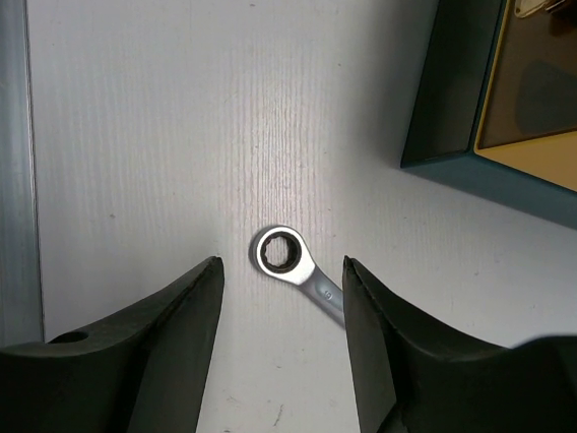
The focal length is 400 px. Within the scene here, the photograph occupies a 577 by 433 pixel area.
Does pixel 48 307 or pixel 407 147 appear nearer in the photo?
pixel 48 307

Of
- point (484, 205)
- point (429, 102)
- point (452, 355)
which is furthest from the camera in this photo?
point (484, 205)

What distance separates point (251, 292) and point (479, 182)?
175 mm

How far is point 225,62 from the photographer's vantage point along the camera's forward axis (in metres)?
0.267

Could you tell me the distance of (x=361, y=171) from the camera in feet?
0.961

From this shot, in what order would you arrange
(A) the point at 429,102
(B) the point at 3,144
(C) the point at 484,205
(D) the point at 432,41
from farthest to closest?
(C) the point at 484,205
(D) the point at 432,41
(A) the point at 429,102
(B) the point at 3,144

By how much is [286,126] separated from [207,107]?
0.179 feet

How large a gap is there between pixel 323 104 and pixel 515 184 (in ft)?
0.458

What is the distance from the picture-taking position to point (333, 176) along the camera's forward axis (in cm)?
28.7

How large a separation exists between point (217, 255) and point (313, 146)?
3.97 inches

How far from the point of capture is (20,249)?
9.26 inches

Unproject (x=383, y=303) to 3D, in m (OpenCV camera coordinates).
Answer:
(0.024, 0.022, 0.099)

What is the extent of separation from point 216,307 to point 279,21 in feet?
0.707

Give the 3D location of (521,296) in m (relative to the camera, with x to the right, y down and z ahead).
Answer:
(0.200, 0.069, 0.333)

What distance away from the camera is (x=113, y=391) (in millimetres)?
63

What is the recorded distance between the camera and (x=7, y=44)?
0.769ft

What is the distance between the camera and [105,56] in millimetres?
248

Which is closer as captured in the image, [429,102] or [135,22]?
[135,22]

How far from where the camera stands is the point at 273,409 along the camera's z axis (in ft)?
0.903

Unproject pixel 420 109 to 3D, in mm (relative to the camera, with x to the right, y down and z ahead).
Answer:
(97, -79, 290)

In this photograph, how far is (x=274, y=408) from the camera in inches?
10.85

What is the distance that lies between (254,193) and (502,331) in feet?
0.786

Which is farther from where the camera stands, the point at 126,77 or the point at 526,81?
the point at 126,77
